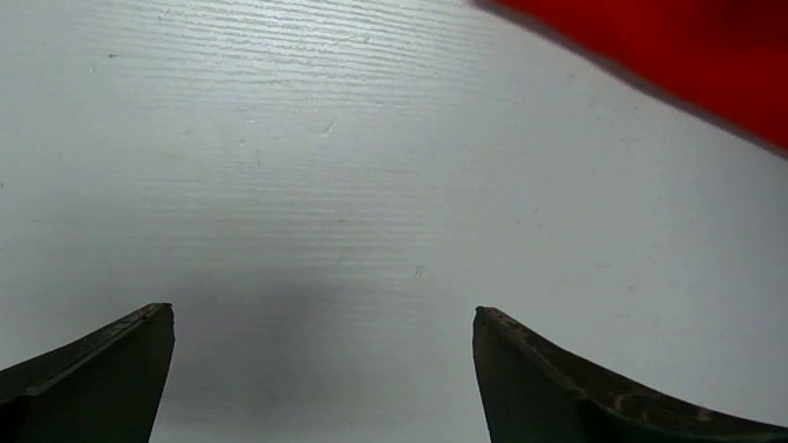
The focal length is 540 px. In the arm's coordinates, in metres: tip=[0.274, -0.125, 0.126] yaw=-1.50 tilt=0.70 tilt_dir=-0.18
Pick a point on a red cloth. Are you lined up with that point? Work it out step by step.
Red cloth: pixel (684, 2)
Where the gripper would land, going straight down: (281, 243)
Gap right in the image ≈ 0.189 m
Gap up in the image ≈ 0.112 m
Image right, in the arm's axes = (cos(yaw), sin(yaw)) = (cos(-1.50), sin(-1.50)) = (0.071, -0.997)
Image up, in the arm's axes = (-sin(yaw), cos(yaw)) = (0.997, 0.071)
Move = gap right · image right + gap up · image up = 0.189 · (0.071, -0.997) + 0.112 · (0.997, 0.071) = (0.125, -0.180) m
New position = tip + move = (0.274, -0.125) + (0.125, -0.180) = (0.399, -0.305) m
Length of the move = √(0.125² + (-0.180)²) = 0.219 m
Lined up (within 0.02 m)? 0.219 ≥ 0.02, so no
